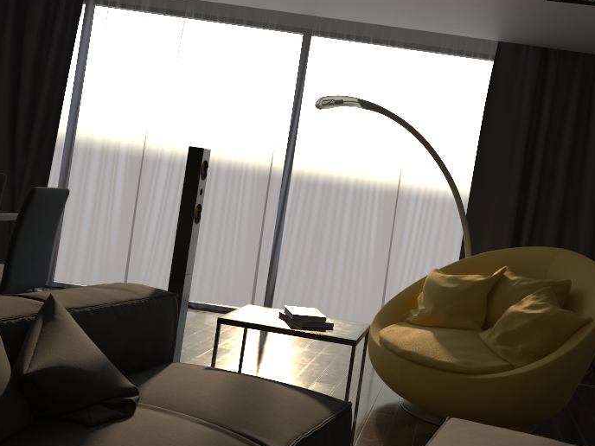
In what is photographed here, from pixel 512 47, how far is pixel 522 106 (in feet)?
1.62

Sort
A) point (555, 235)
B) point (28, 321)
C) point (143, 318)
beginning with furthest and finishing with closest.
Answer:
point (555, 235) > point (143, 318) > point (28, 321)

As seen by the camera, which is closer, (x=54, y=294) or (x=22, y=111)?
(x=54, y=294)

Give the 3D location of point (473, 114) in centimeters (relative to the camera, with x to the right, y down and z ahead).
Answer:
(148, -91, 627)

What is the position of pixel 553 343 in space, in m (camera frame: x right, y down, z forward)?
(1.32, 0.63, 3.85)

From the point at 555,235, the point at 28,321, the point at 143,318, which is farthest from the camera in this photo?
the point at 555,235

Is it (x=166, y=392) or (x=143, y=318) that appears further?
(x=143, y=318)

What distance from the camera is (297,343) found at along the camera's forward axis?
5716 millimetres

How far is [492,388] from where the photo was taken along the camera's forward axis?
3681 mm

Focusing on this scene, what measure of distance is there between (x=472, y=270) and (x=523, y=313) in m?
0.97

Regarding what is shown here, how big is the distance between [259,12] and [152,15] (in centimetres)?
92

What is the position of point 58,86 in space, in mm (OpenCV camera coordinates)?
(-1989, -1155, 6594)

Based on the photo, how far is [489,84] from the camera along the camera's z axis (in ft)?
19.3

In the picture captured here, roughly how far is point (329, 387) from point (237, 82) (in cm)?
302

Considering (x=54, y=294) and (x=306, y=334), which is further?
(x=306, y=334)

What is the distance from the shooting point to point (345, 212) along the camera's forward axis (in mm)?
6413

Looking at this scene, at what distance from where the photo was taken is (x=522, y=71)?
232 inches

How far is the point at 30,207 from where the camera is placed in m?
4.05

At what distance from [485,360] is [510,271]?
0.90 meters

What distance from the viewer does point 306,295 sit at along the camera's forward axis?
651 centimetres

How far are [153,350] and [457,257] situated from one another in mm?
3861

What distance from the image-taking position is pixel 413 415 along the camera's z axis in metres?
4.20

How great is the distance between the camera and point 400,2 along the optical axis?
508 cm
